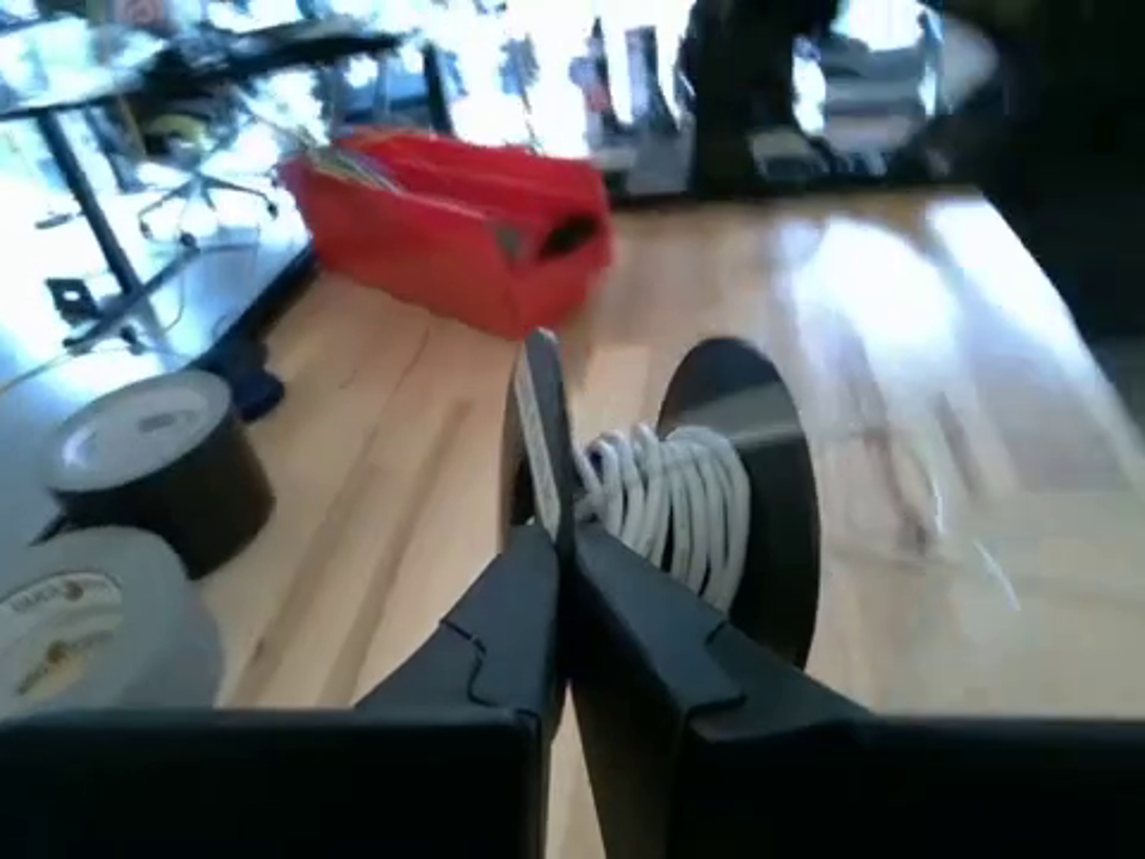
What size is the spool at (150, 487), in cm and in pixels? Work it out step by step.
Physical size ≈ 9.7 cm
Edge pixels: (70, 522), (249, 445)
Size in pixels = √((249 - 70)² + (522 - 445)²) = 195 px
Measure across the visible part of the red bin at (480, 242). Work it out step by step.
Physical size ≈ 13.6 cm
Edge pixels: (428, 305), (458, 141)
Size in pixels = √((458 - 428)² + (305 - 141)²) = 167 px
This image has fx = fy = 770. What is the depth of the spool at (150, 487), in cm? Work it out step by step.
Depth = focal length · physical size / size in pixels = 770 · 9.7 / 195 = 38.3 cm
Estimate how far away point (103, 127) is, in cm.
318.1
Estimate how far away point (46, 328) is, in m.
2.94
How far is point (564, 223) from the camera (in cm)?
54.6
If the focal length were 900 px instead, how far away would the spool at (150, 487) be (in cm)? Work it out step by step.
Depth = focal length · physical size / size in pixels = 900 · 9.7 / 195 = 44.8 cm
